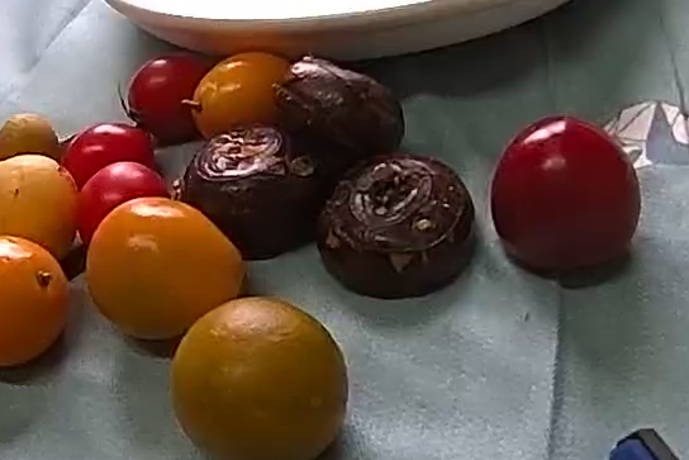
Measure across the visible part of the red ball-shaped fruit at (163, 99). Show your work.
Physical span ≈ 3.1 cm
Edges: (155, 139), (173, 54)
Apparent span = √((173 - 155)² + (139 - 54)²) = 87 px
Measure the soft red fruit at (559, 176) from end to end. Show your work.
Physical span ≈ 3.8 cm
Edges: (549, 118), (576, 267)
Apparent span = √((576 - 549)² + (267 - 118)²) = 151 px
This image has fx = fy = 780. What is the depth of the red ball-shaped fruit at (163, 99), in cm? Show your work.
Distance = focal length · physical span / apparent span = 780 · 3.1 / 87 = 27.8 cm
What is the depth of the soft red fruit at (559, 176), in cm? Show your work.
Distance = focal length · physical span / apparent span = 780 · 3.8 / 151 = 19.6 cm
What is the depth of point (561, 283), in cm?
18.7
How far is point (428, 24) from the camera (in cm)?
24.2
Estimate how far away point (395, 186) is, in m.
0.207
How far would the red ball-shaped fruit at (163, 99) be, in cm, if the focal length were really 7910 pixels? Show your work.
Distance = focal length · physical span / apparent span = 7910 · 3.1 / 87 = 281.9 cm
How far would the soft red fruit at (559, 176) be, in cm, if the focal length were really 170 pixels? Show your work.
Distance = focal length · physical span / apparent span = 170 · 3.8 / 151 = 4.3 cm
